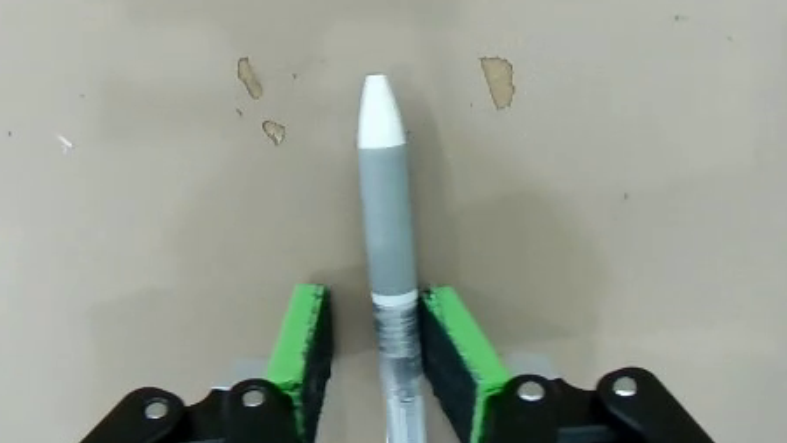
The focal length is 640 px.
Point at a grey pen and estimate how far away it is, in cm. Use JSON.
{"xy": [383, 160], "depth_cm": 14.2}
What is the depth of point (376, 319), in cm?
15.5
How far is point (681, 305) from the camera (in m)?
0.15
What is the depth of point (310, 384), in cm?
12.2
